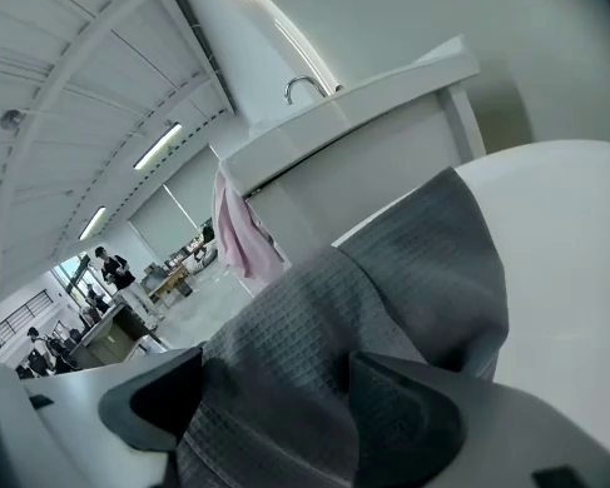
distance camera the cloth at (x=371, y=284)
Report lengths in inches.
around 4.0 inches
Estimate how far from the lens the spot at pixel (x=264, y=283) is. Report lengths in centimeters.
around 38.4 centimeters
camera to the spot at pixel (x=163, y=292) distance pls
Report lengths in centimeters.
around 301.2 centimeters
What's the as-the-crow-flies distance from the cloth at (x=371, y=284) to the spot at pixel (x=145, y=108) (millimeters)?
around 3732 millimeters
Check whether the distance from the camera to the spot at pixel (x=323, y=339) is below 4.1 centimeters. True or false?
false
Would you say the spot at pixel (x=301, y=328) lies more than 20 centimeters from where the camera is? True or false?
false
